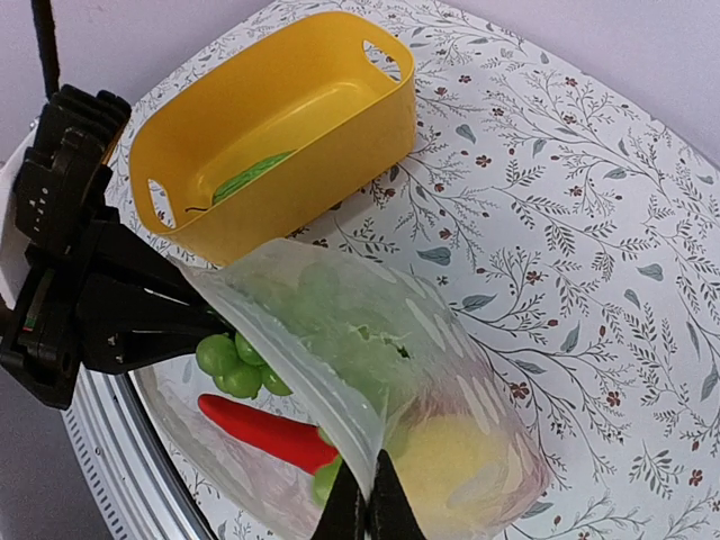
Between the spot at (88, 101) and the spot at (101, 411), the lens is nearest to the spot at (88, 101).
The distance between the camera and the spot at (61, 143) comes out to 3.0 inches.
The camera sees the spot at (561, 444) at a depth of 10.8 inches.
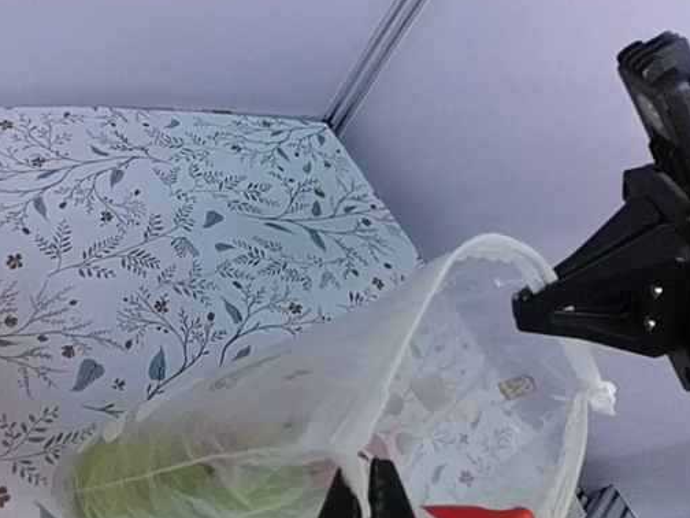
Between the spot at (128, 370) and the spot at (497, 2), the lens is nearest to the spot at (128, 370).
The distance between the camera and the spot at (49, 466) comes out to 10.4 inches.
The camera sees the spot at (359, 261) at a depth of 22.4 inches.
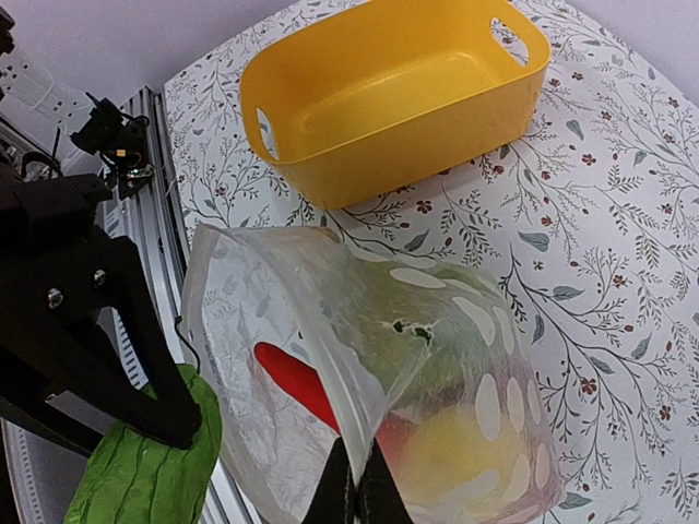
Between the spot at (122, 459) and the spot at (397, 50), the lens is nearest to the spot at (122, 459).
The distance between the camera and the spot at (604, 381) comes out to 10.7 inches.
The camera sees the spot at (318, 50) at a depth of 16.2 inches.
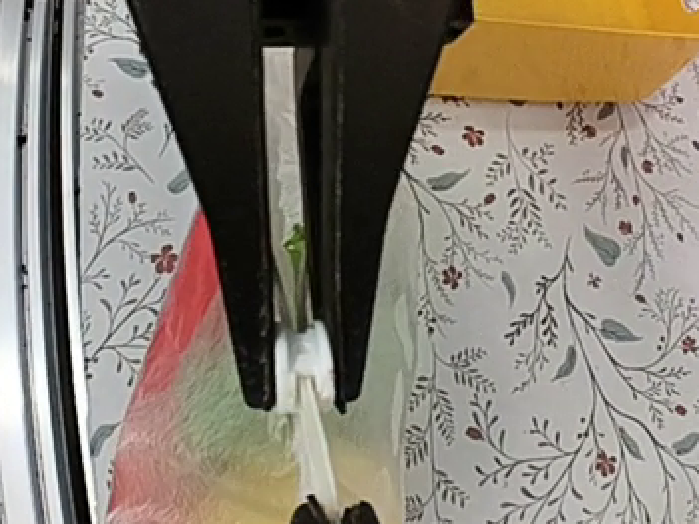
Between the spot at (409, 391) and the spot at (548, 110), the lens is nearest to the spot at (409, 391).
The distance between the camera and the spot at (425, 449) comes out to 16.0 inches.
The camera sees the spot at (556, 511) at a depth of 15.9 inches.
